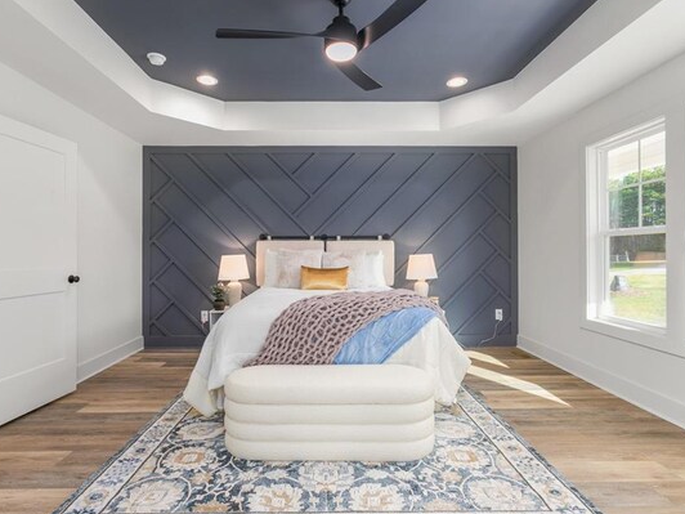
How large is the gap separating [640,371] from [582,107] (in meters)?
2.27

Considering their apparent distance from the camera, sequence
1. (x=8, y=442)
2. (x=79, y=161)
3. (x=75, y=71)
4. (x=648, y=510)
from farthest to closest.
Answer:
(x=79, y=161) > (x=75, y=71) > (x=8, y=442) > (x=648, y=510)

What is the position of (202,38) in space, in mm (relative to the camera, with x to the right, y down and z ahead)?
(-1015, -1595, 2839)

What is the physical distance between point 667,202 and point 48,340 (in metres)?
4.54

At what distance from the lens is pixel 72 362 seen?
3.14 meters

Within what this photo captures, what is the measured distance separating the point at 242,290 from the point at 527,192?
351 cm

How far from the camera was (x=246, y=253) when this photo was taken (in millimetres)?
4589

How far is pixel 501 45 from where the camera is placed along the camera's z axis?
2.94 metres

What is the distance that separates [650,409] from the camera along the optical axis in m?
2.61

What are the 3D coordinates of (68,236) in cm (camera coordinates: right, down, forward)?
(-218, -16, 311)

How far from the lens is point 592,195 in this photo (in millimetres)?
3396

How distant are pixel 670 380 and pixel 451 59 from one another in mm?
2857

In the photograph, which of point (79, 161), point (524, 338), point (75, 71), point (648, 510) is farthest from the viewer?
point (524, 338)

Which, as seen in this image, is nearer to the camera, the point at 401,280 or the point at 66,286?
the point at 66,286

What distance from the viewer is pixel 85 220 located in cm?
357

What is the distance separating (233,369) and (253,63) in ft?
8.07

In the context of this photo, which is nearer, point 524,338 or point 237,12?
point 237,12

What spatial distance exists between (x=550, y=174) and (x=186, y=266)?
164 inches

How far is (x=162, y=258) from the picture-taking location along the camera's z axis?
4.58m

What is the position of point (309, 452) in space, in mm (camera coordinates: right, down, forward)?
(-166, 1006, 1958)

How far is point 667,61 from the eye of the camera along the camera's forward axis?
8.30ft

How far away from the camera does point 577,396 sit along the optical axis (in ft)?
9.61
